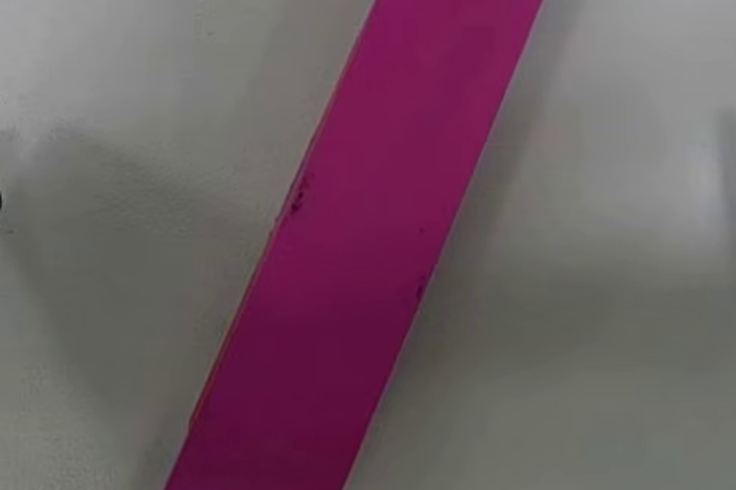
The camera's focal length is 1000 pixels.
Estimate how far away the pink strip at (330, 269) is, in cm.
12.4
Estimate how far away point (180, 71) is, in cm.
14.2
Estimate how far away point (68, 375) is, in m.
0.14
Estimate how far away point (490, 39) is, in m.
0.13
